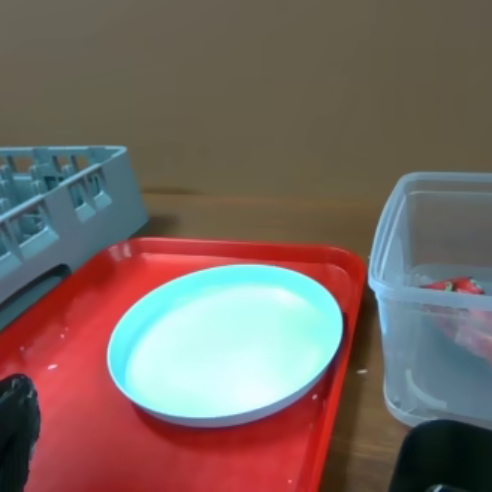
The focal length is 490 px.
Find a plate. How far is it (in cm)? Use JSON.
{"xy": [223, 343], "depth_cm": 39.5}
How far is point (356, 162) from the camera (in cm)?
61.0
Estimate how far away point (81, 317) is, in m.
0.453
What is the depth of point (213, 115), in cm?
65.1
